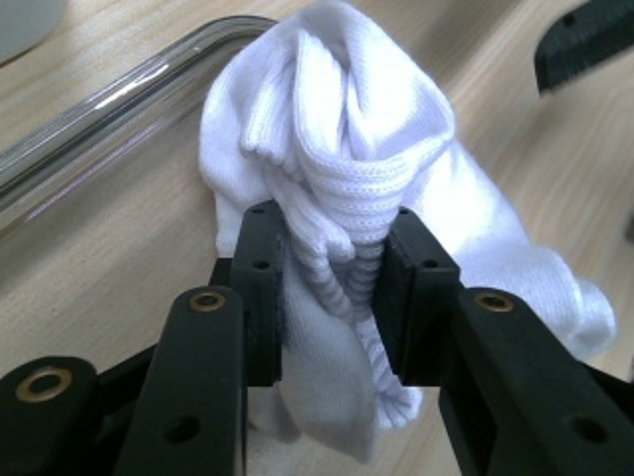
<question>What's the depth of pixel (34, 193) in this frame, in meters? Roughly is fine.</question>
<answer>About 0.10 m.</answer>
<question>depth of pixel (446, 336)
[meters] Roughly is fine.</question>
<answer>About 0.07 m.</answer>
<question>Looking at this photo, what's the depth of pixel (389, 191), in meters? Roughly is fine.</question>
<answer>About 0.08 m.</answer>
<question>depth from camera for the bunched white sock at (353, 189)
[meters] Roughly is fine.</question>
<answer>About 0.08 m.</answer>
